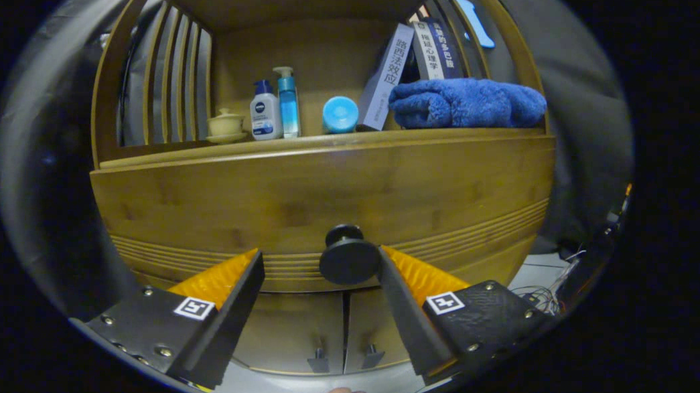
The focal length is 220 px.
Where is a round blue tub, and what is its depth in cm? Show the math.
Position in the image: (339, 114)
Edges: (322, 114), (358, 114)
Apparent span = 358 − 322 = 36 px
Real span ≈ 3.0 cm
Depth = focal length × real span / apparent span = 220 × 3.0 / 36 = 18.3 cm
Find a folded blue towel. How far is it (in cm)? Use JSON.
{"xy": [467, 102], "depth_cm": 15.1}
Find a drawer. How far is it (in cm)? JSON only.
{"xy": [321, 201], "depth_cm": 15.4}
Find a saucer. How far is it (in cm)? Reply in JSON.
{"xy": [227, 138], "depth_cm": 40.3}
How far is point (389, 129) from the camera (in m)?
0.345
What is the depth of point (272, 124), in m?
0.408
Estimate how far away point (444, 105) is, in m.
0.166
